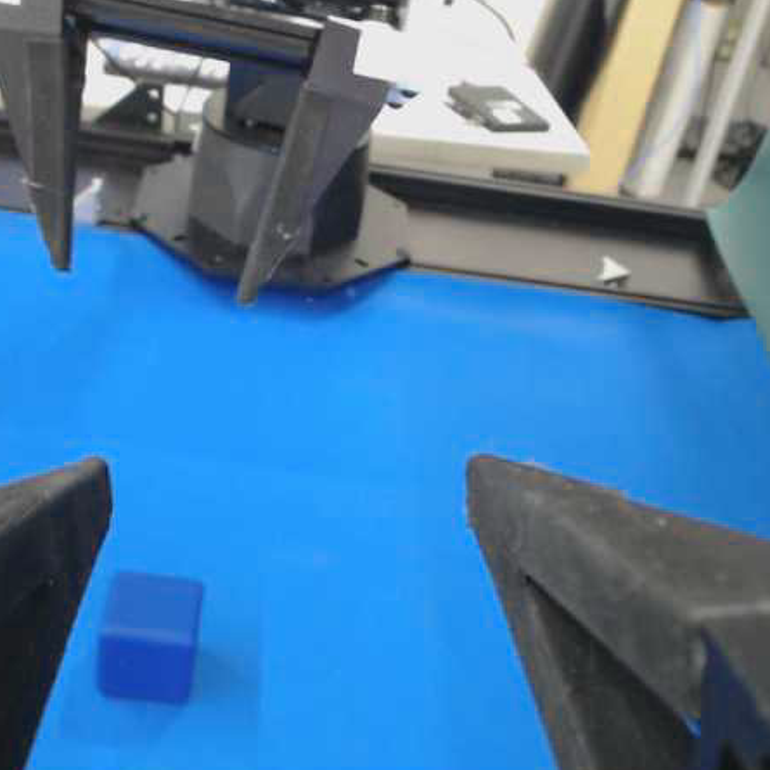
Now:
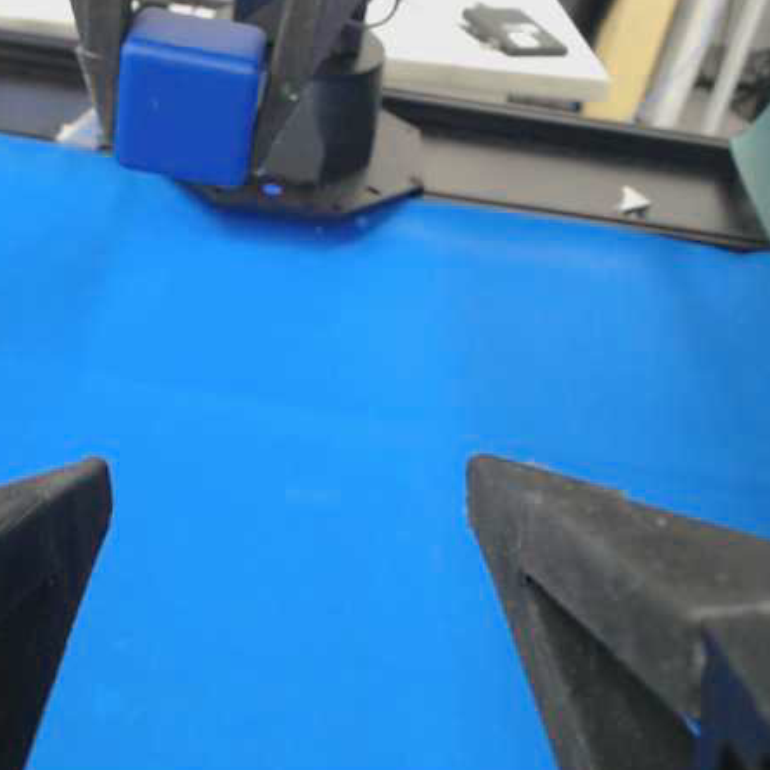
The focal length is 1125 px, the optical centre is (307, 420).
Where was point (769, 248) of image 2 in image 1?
[745, 315]
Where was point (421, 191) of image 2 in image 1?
[407, 263]
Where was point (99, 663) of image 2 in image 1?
[95, 723]
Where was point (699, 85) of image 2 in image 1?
[682, 155]
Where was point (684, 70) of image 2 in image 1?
[667, 140]
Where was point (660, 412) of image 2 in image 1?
[641, 475]
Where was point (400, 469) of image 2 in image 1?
[389, 532]
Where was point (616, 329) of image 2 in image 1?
[598, 395]
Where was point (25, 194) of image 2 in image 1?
[24, 268]
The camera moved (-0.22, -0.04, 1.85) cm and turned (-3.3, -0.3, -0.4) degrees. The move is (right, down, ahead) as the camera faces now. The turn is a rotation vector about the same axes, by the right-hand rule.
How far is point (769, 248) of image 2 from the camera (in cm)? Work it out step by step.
Same point in image 1: (745, 315)
Lens distortion: small
With the camera's turn undone = (745, 315) rotated by (3.3, 0.3, 0.4) degrees = (756, 252)
Parallax in x = 756 - 769 = -13 px
Pixels from centre = 756 - 307 = 449 px
Depth = (focal length * move right - pixels from centre * move ahead) / parallax = (1125 * (-0.22) - 449 * 1.85) / (-13) = (-247.5 - 830.65) / (-13) = -1078.15 / (-13) = 82.9 cm
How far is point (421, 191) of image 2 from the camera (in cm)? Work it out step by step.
Same point in image 1: (407, 263)
Lens distortion: small
With the camera's turn undone = (407, 263) rotated by (3.3, 0.3, 0.4) degrees = (415, 197)
Parallax in x = 415 - 421 = -6 px, too small to triangulate
Estimated depth ≈ 78.0 cm
